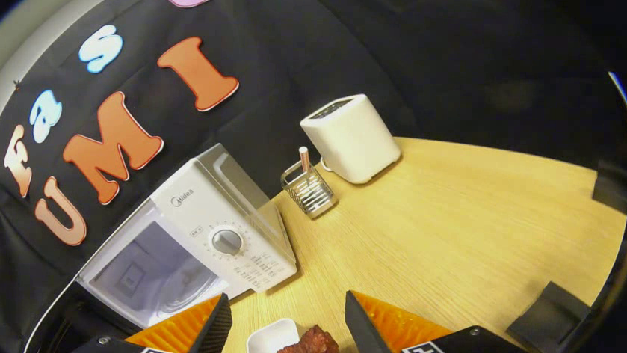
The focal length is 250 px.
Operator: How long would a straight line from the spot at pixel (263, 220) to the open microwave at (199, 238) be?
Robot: 10.7 centimetres.
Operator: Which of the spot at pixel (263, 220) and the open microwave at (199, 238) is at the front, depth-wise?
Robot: The open microwave at (199, 238).
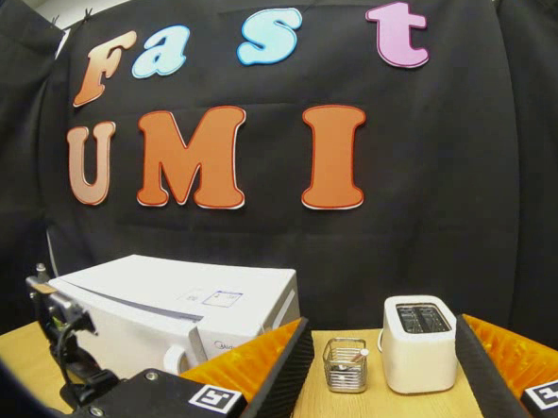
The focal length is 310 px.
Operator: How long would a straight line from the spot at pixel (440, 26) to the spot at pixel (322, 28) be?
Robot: 37.5 centimetres.
